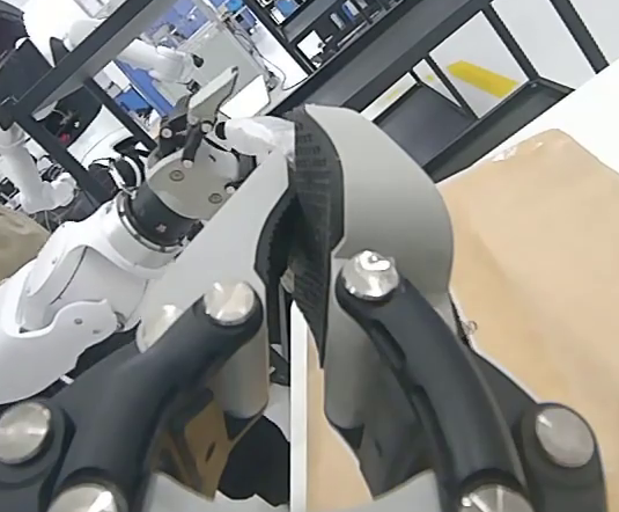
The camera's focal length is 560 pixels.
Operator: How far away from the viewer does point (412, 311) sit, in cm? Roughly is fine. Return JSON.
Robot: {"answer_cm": 9}
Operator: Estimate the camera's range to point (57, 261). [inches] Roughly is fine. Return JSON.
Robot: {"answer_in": 19}
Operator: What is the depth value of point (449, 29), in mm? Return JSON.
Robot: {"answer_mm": 792}
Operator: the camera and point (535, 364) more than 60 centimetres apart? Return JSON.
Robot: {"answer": false}
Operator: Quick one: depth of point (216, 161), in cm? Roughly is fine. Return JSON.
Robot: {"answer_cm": 45}
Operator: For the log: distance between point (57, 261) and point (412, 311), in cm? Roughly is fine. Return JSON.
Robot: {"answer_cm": 47}
